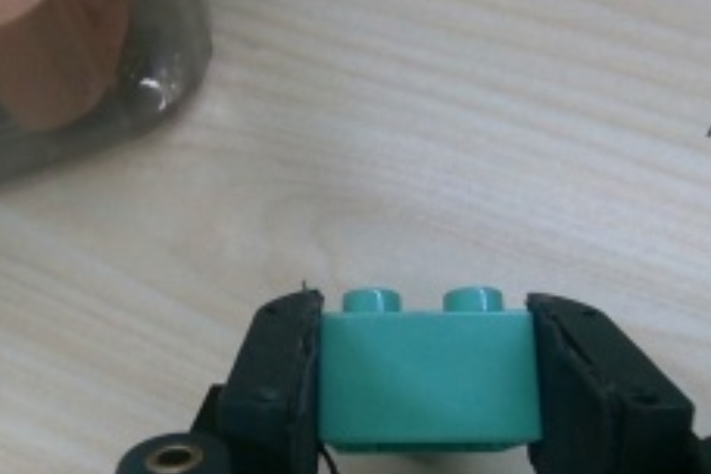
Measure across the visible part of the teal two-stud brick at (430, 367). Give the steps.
Real span ≈ 1.9 cm
Endpoints: (430, 313), (430, 450)
Span in pixels = 450 - 313 = 137 px
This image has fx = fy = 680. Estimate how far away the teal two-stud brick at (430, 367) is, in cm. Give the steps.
Depth = focal length * real span / span in pixels = 680 * 1.9 / 137 = 9.4 cm
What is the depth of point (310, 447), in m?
0.085
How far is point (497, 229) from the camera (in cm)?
15.6
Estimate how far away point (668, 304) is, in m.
0.149
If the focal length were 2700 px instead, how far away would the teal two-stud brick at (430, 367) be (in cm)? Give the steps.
Depth = focal length * real span / span in pixels = 2700 * 1.9 / 137 = 37.4 cm
